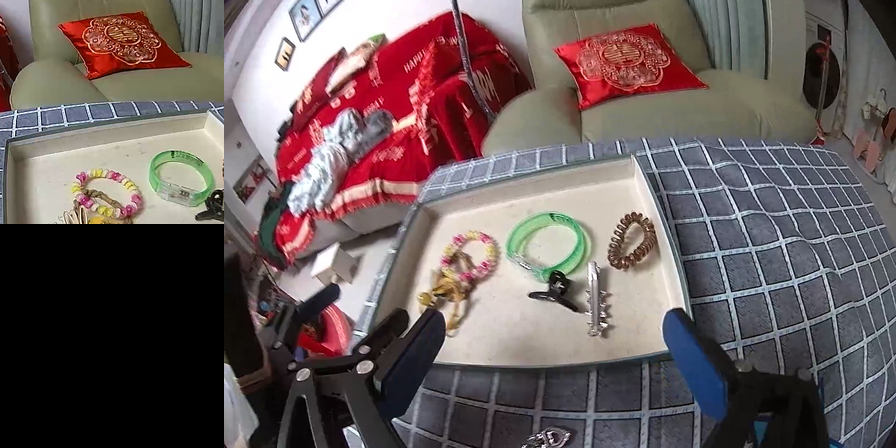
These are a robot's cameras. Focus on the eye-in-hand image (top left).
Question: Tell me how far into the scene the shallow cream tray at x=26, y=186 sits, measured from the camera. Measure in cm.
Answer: Maybe 22.3 cm.

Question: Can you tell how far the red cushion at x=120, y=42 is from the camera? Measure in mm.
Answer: 853 mm or so.

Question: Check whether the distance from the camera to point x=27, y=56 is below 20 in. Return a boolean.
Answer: false

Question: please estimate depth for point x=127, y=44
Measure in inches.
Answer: It's about 33.5 in away.

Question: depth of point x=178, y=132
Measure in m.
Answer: 0.327 m, roughly.

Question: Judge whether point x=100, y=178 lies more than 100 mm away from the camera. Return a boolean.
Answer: true

